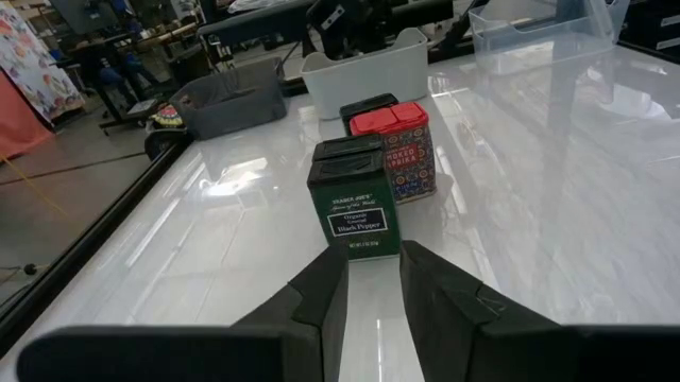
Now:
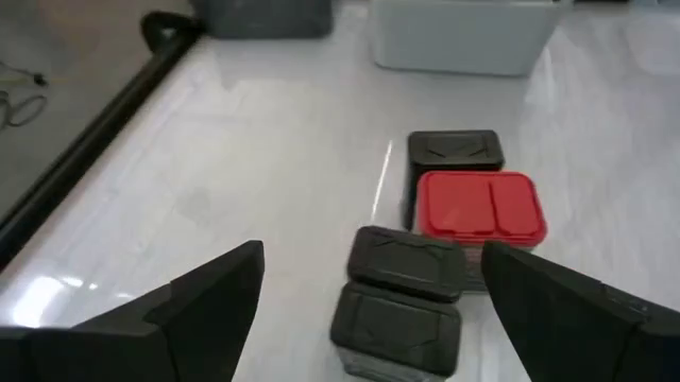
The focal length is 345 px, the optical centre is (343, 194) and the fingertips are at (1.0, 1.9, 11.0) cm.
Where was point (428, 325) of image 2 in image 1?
[364, 160]
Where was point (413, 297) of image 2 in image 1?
[354, 154]
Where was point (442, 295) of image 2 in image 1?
[371, 149]
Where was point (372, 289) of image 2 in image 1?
[329, 159]
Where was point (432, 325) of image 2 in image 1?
[367, 159]
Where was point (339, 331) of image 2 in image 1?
[312, 177]
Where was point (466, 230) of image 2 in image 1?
[380, 126]
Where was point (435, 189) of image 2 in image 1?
[359, 119]
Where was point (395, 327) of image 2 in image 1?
[345, 166]
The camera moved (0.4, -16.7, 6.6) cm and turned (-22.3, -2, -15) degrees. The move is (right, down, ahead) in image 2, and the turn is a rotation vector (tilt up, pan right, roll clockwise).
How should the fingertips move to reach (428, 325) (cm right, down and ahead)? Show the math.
Same point in image 1: (364, 160)
Lens distortion: small
Corrected for the turn = (364, 160) rotated by (22.3, 2, 15) degrees = (408, 22)
Parallax in y = 22 - 325 = -303 px
Pixels from centre = 22 - 194 = -172 px
Depth = (focal length * move down - pixels from centre * move ahead) / parallax = (345 * (-16.7) - (-172) * 6.6) / (-303) = (-5761.5 - (-1135.2)) / (-303) = -4626.3 / (-303) = 15.3 cm
Right of the camera = (x - centre x) * depth / focal length = (428 - 343) * 15.3 / 345 = 3.8 cm
Down from the camera = (y - centre y) * depth / focal length = (325 - 194) * 15.3 / 345 = 5.8 cm
From the fingertips = (right, down, depth) - fingertips = (3.8, 5.8, 15.3) - (1.0, 1.9, 11.0) = (2.8, 3.9, 4.3) cm
Between the fingers? no
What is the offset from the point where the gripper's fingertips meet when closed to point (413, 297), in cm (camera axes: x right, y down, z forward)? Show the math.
Same point in image 1: (354, 154)
Lens distortion: small
Corrected for the turn = (354, 154) rotated by (22.3, 2, 15) degrees = (399, 12)
Parallax in y = 12 - 297 = -285 px
Pixels from centre = 12 - 194 = -182 px
Depth = (focal length * move down - pixels from centre * move ahead) / parallax = (345 * (-16.7) - (-182) * 6.6) / (-285) = (-5761.5 - (-1201.2)) / (-285) = -4560.3 / (-285) = 16.0 cm
Right of the camera = (x - centre x) * depth / focal length = (413 - 343) * 16.0 / 345 = 3.2 cm
Down from the camera = (y - centre y) * depth / focal length = (297 - 194) * 16.0 / 345 = 4.8 cm
From the fingertips = (right, down, depth) - fingertips = (3.2, 4.8, 16.0) - (1.0, 1.9, 11.0) = (2.2, 2.9, 5.0) cm
Between the fingers? no
